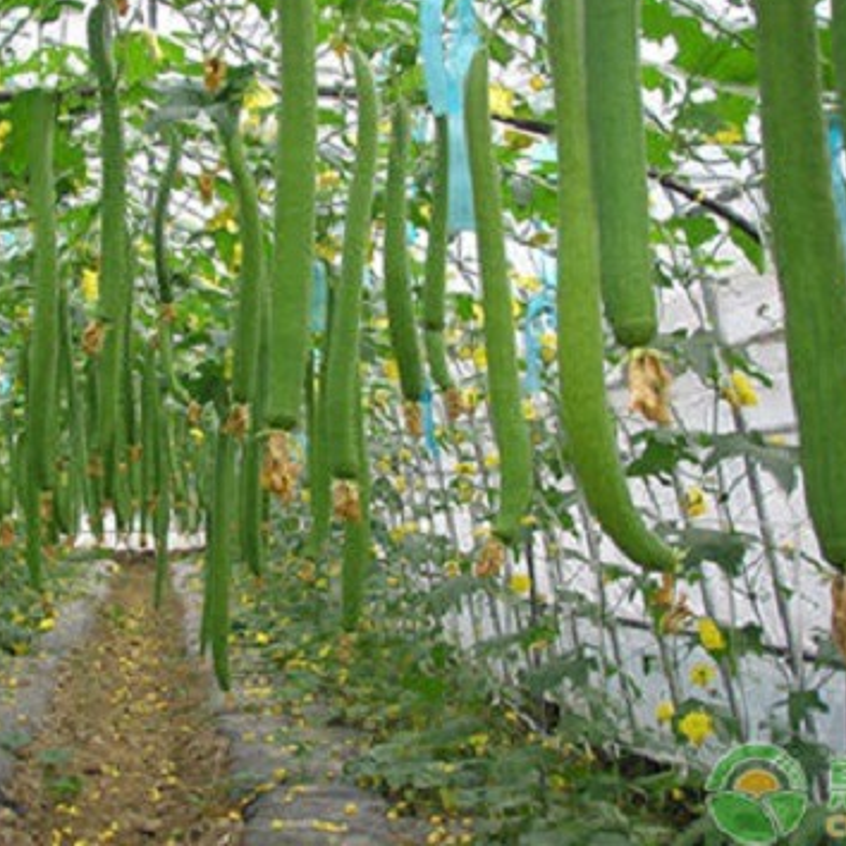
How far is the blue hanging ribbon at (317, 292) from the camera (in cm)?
386.9
